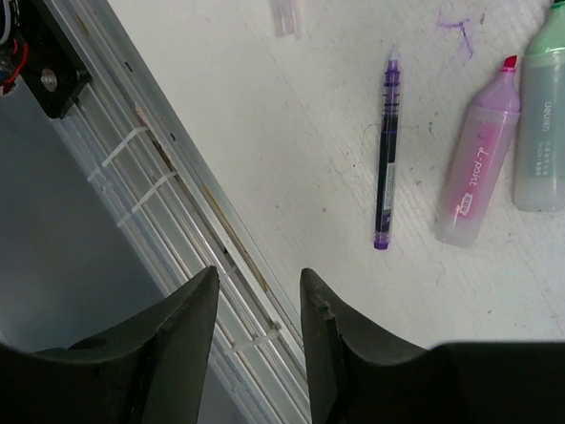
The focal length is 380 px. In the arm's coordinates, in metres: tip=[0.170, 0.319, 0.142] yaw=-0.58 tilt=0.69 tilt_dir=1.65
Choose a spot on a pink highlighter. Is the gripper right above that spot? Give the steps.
Pink highlighter: at (493, 116)
Spot straight below the gripper: (350, 201)
Offset right in the image ≈ 0.075 m
Offset up in the image ≈ 0.059 m
Image right, in the arm's axes = (cos(yaw), sin(yaw)) = (cos(-0.58), sin(-0.58)) = (0.836, -0.548)
Image up, in the arm's axes = (-sin(yaw), cos(yaw)) = (0.548, 0.836)
Move = offset right * image right + offset up * image up = 0.075 * (0.836, -0.548) + 0.059 * (0.548, 0.836) = (0.095, 0.008) m
Target = tip + move = (0.170, 0.319) + (0.095, 0.008) = (0.265, 0.327) m
Distance to move = sqrt(0.095^2 + 0.008^2) = 0.095 m
Lined up (within 0.02 m)? 0.095 >= 0.02, so no
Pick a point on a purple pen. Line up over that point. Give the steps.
Purple pen: at (385, 201)
Spot straight below the gripper: (350, 201)
Offset right in the image ≈ 0.025 m
Offset up in the image ≈ 0.006 m
Image right, in the arm's axes = (cos(yaw), sin(yaw)) = (cos(-0.58), sin(-0.58)) = (0.836, -0.548)
Image up, in the arm's axes = (-sin(yaw), cos(yaw)) = (0.548, 0.836)
Move = offset right * image right + offset up * image up = 0.025 * (0.836, -0.548) + 0.006 * (0.548, 0.836) = (0.024, -0.009) m
Target = tip + move = (0.170, 0.319) + (0.024, -0.009) = (0.194, 0.310) m
Distance to move = sqrt(0.024^2 + (-0.009)^2) = 0.026 m
Already lined up (within 0.02 m)? 0.026 >= 0.02, so no
